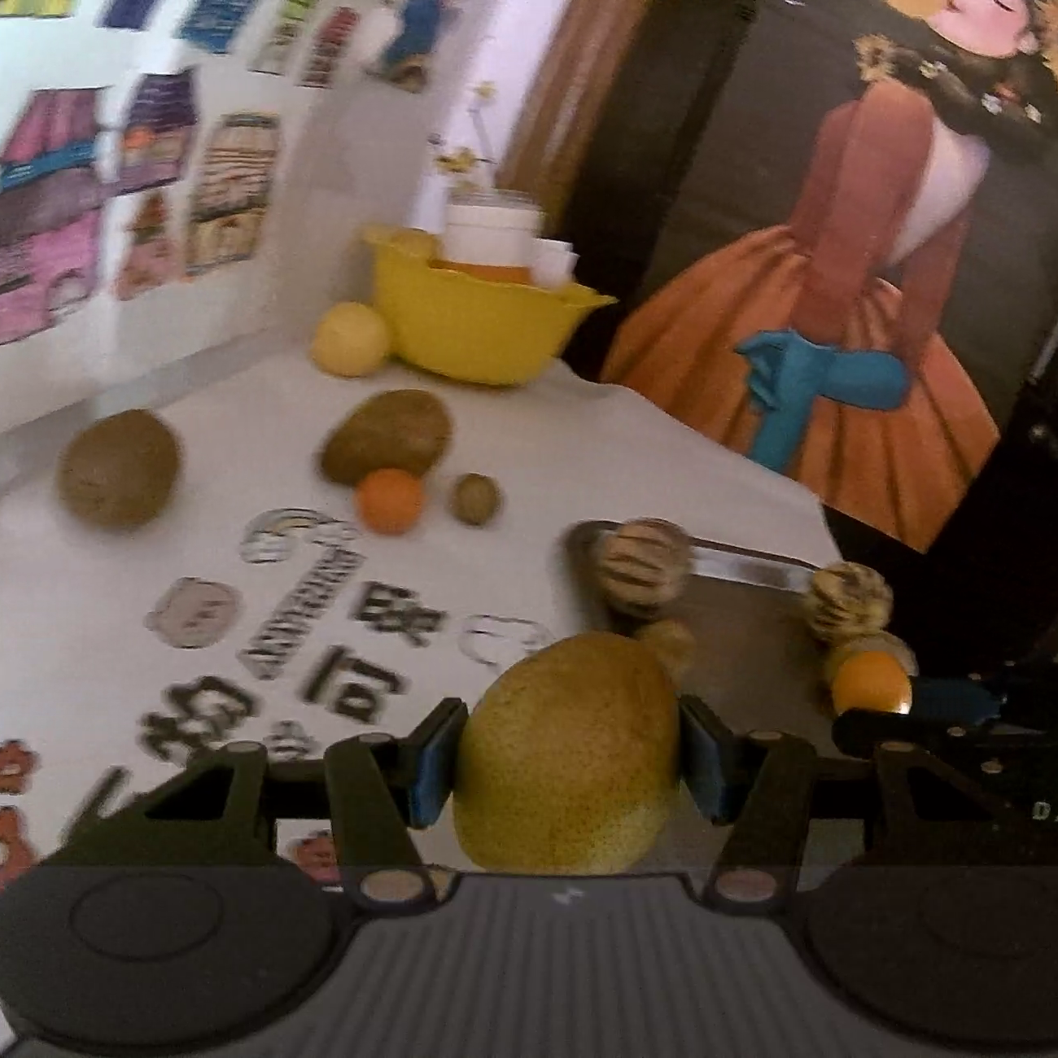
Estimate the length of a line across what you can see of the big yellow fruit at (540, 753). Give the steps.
Physical size ≈ 4.6 cm
Opposite edges: (458, 753), (677, 753)
Apparent size = 677 - 458 = 219 px
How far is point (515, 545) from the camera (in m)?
0.325
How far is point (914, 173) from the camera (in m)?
0.596
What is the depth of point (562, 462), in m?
0.429
